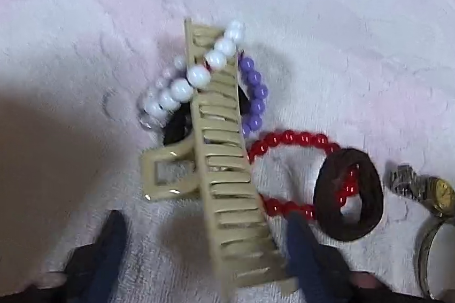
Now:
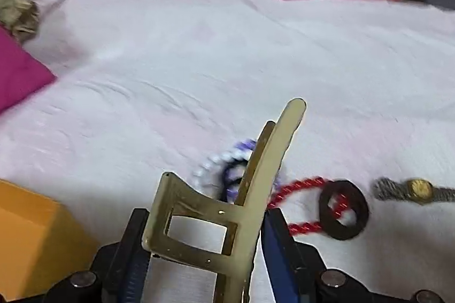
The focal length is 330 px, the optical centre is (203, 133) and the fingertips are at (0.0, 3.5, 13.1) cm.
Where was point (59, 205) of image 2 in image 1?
out of view
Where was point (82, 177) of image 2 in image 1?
out of view
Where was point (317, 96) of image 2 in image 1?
[335, 22]
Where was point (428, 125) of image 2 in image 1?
out of view
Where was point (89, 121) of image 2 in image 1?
out of view
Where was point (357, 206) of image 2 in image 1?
[370, 196]
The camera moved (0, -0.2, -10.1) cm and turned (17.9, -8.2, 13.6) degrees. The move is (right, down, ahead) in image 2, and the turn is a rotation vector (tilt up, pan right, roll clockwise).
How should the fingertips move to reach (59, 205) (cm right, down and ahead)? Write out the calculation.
In image 1: out of view, so can't triangulate
Estimated depth ≈ 18.1 cm
Right of the camera ≈ -8.6 cm
Down from the camera ≈ 4.3 cm
Offset = (right, down, depth) - fingertips = (-8.6, 4.3, 18.1) - (0.0, 3.5, 13.1) = (-8.6, 0.8, 5.0) cm
Between the fingers? no
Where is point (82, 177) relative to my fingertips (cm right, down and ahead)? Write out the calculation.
In image 1: out of view, so can't triangulate
Estimated depth ≈ 29.2 cm
Right of the camera ≈ -11.3 cm
Down from the camera ≈ 4.1 cm
Offset = (right, down, depth) - fingertips = (-11.3, 4.1, 29.2) - (0.0, 3.5, 13.1) = (-11.3, 0.6, 16.1) cm
Between the fingers? no
